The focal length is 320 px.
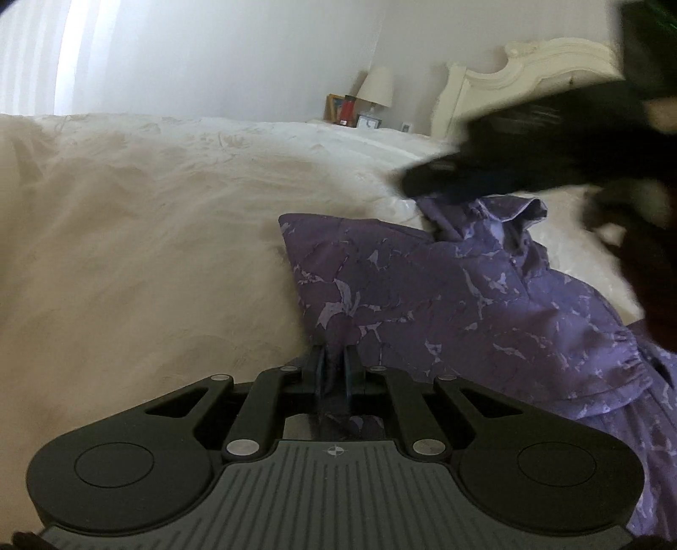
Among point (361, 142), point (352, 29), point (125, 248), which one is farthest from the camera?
point (352, 29)

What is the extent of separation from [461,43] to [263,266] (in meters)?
1.64

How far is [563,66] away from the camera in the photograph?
82.8 cm

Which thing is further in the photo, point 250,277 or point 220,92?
point 220,92

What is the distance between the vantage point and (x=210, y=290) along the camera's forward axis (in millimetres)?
163

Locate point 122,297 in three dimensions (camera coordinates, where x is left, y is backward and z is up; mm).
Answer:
(110, -136, -7)

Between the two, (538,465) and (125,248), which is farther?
(125,248)

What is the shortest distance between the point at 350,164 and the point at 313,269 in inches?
13.07

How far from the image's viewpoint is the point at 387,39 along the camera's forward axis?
1.34 m

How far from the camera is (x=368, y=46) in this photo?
1357mm

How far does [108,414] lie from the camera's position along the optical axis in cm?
8.9

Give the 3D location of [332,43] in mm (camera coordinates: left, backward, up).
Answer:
(13, -1216, 1173)

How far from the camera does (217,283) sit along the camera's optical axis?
17.0 centimetres

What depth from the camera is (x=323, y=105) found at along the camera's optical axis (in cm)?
143.5

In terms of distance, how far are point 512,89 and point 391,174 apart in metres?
1.11

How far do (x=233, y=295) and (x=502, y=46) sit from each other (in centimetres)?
162.2

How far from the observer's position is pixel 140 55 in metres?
0.70

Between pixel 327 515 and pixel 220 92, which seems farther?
pixel 220 92

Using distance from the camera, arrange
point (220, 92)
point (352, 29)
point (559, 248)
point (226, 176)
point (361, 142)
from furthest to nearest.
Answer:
point (352, 29) > point (220, 92) > point (361, 142) > point (559, 248) > point (226, 176)

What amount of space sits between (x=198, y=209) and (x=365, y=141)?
0.60 metres

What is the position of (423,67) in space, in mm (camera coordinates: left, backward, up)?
(-455, -1300, 1116)

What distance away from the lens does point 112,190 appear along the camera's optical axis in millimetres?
209

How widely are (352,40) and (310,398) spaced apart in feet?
5.73
